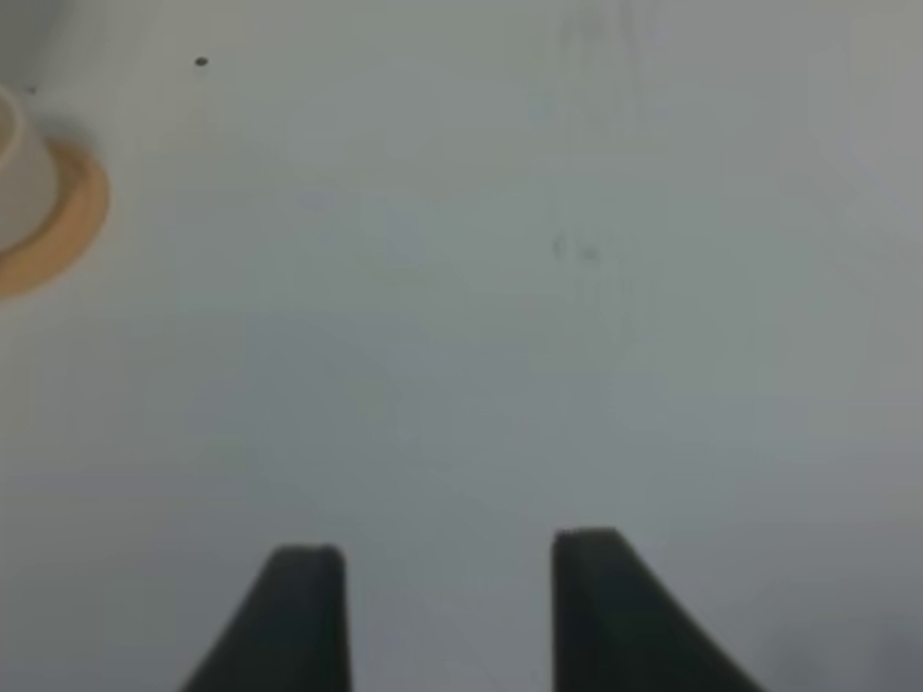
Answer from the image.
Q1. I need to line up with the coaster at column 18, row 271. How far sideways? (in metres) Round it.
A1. 0.13 m left, roughly.

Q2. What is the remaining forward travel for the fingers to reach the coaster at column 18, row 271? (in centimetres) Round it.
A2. 34 cm more.

